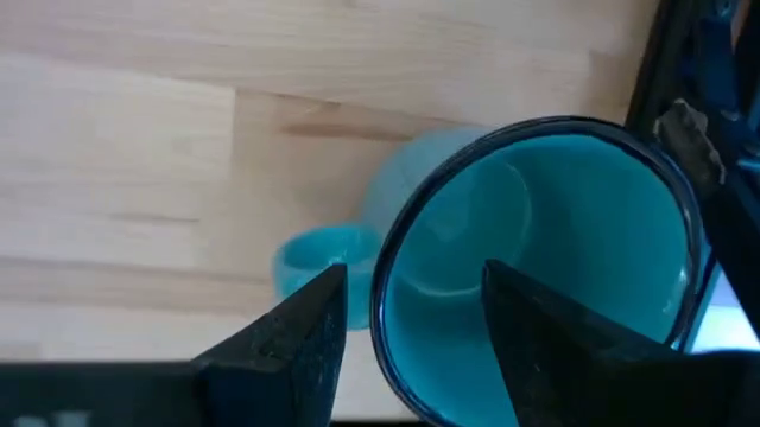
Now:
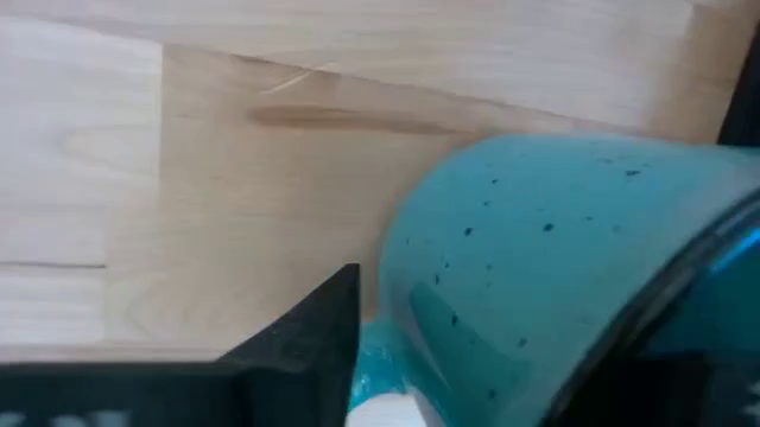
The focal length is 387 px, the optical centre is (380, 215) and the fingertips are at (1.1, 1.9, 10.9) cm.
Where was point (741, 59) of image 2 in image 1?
[633, 87]
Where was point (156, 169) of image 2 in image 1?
[227, 162]
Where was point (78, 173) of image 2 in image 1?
[181, 164]
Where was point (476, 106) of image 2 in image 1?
[428, 120]
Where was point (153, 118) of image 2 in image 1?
[226, 131]
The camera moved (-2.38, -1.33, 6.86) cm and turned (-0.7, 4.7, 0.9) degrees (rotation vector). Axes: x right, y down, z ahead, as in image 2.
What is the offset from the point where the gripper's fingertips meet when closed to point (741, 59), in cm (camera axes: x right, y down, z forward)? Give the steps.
Match in image 1: (633, 87)
Lens distortion: small
Corrected for the turn = (633, 87) rotated by (0.7, -4.7, -0.9) degrees = (589, 84)
Shift in x = 589 − 741 = -152 px
Pixels from centre = 589 − 380 = 209 px
Depth = (focal length × move right − pixels from centre × move ahead) ÷ shift = (387 × (-2.38) − 209 × 6.86) ÷ (-152) = (-921.06 − 1433.74) ÷ (-152) = -2354.8 ÷ (-152) = 15.5 cm
Right of the camera ≈ 14.6 cm
Down from the camera ≈ -6.3 cm
Offset = (right, down, depth) − fingertips = (14.6, -6.3, 15.5) − (1.1, 1.9, 10.9) = (13.5, -8.2, 4.6) cm
Between the fingers? no
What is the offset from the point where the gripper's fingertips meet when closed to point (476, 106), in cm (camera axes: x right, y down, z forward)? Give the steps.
Match in image 1: (428, 120)
Lens distortion: small
Corrected for the turn = (428, 120) rotated by (0.7, -4.7, -0.9) degrees = (395, 115)
Shift in x = 395 − 476 = -81 px
Pixels from centre = 395 − 380 = 15 px
Depth = (focal length × move right − pixels from centre × move ahead) ÷ shift = (387 × (-2.38) − 15 × 6.86) ÷ (-81) = (-921.06 − 102.9) ÷ (-81) = -1023.96 ÷ (-81) = 12.6 cm
Right of the camera = (x − centre x) × depth ÷ focal length = (476 − 380) × 12.6 ÷ 387 = 3.1 cm
Down from the camera = (y − centre y) × depth ÷ focal length = (106 − 215) × 12.6 ÷ 387 = -3.5 cm
Offset = (right, down, depth) − fingertips = (3.1, -3.5, 12.6) − (1.1, 1.9, 10.9) = (2.0, -5.4, 1.7) cm
Between the fingers? no
